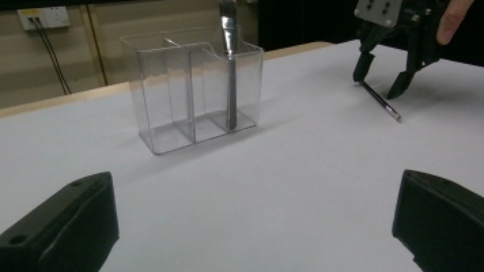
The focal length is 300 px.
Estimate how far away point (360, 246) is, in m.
0.202
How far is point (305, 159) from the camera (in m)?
0.288
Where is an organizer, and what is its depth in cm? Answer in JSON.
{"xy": [178, 70], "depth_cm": 25.5}
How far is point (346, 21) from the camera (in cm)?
127.1
